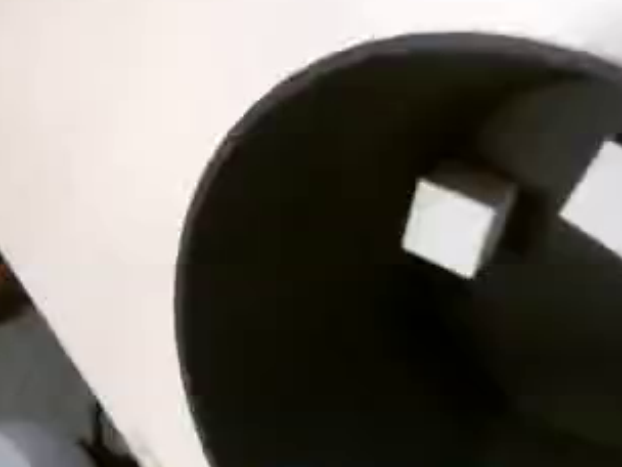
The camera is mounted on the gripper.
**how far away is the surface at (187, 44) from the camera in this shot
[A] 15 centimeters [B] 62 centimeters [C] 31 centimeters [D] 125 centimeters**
[C] 31 centimeters

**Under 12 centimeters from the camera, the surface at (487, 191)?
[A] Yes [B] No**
[B] No

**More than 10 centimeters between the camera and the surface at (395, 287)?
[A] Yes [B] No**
[A] Yes

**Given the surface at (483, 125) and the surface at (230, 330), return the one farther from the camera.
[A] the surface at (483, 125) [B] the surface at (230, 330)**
[A] the surface at (483, 125)

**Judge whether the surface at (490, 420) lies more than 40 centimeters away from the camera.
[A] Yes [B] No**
[B] No

